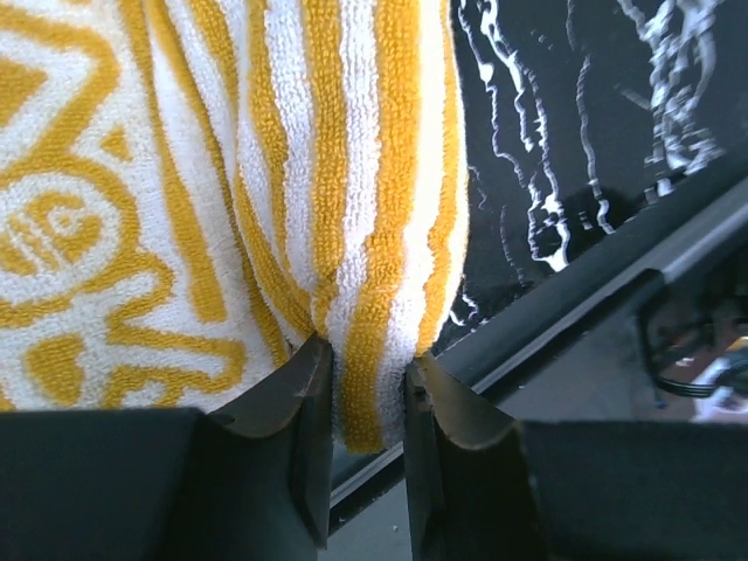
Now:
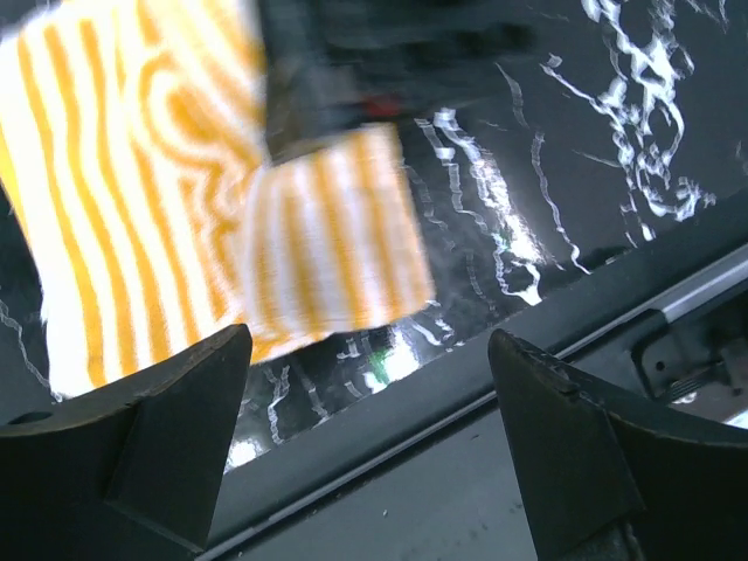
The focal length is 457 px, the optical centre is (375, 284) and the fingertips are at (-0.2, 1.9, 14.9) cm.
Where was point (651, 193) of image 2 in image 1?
[670, 142]
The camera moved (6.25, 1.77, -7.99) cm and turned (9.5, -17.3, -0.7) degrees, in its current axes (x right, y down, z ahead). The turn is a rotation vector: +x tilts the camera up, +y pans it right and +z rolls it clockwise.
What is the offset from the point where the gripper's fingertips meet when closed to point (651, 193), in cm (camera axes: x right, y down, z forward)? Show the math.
Same point in image 1: (670, 142)
Lens distortion: small
Without the rotation = (670, 142) rotated by (-9.5, 17.3, 0.7) degrees = (902, 198)
Disparity in x = 902 - 651 = 251 px
Pixels from centre = 902 - 375 = 527 px
Depth = (focal length * move right - pixels from centre * move ahead) / disparity = (457 * 6.25 - 527 * (-7.99)) / 251 = (2856.25 - (-4210.73)) / 251 = 7066.98 / 251 = 28.2 cm
Right of the camera: about 17.2 cm
Down from the camera: about -5.7 cm
From the fingertips = (right, down, depth) - fingertips = (17.2, -5.7, 28.2) - (-0.2, 1.9, 14.9) = (17.4, -7.6, 13.3) cm
Would the fingertips close on that exact spot? no
